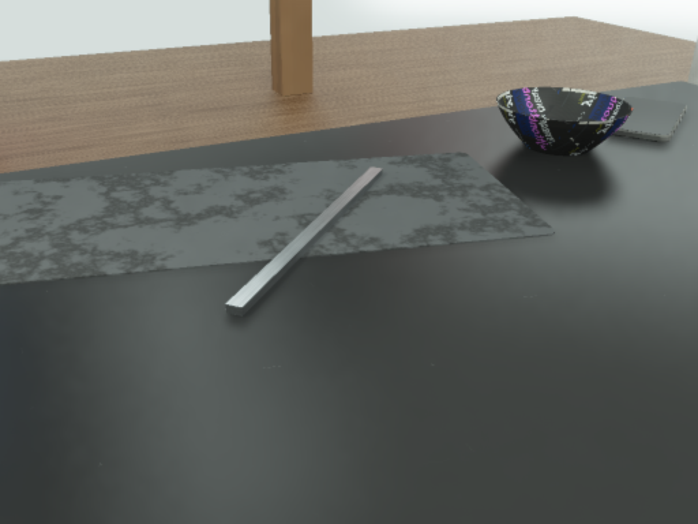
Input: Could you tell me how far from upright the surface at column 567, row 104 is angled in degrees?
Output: 34
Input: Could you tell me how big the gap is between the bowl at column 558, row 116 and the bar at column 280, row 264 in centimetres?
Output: 15.3
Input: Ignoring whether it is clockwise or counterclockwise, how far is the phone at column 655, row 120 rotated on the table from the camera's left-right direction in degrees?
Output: 61
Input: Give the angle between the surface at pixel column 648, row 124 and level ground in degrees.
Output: 0
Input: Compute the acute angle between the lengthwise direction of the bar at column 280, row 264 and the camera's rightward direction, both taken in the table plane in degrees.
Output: 69
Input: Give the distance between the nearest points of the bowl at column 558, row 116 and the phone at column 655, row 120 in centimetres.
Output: 2.7
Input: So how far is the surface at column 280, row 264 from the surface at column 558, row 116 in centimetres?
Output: 45.2
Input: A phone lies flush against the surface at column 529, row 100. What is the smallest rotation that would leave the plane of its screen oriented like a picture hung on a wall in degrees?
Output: 32
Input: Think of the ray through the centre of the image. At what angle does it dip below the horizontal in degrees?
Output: 27
